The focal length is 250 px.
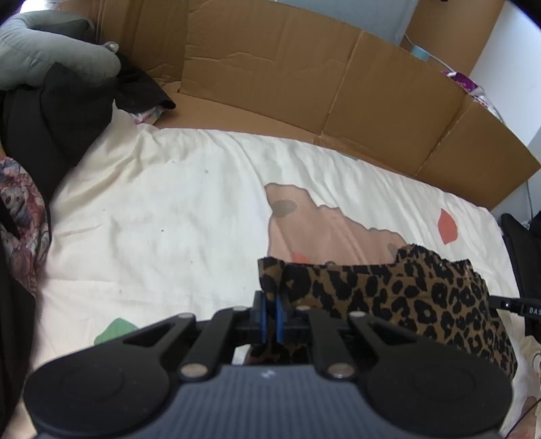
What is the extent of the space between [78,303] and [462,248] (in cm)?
55.4

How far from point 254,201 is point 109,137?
22.2cm

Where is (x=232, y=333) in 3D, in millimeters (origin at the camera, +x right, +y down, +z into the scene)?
(-13, 35, 92)

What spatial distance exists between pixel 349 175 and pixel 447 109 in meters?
0.245

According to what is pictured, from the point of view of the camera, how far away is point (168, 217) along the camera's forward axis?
0.258 metres

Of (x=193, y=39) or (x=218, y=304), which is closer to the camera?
(x=218, y=304)

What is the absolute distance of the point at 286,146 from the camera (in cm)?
35.7

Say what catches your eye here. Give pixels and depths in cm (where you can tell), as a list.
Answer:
- cream bedsheet (162,209): 26.2 cm
- leopard-print garment (406,297)

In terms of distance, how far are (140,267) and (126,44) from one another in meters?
0.530

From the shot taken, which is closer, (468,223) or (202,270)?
(202,270)

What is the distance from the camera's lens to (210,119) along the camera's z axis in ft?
1.418

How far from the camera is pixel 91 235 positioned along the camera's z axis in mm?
224

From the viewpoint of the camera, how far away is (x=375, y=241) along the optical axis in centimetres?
29.9

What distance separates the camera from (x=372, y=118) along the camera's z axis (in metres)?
0.413

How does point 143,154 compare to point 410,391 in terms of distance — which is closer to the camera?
point 410,391

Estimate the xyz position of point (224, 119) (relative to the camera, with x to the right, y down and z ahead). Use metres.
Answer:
(-0.081, -0.230, 0.441)

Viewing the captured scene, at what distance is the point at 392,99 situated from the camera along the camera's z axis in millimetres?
368

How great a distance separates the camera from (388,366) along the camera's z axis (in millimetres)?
58
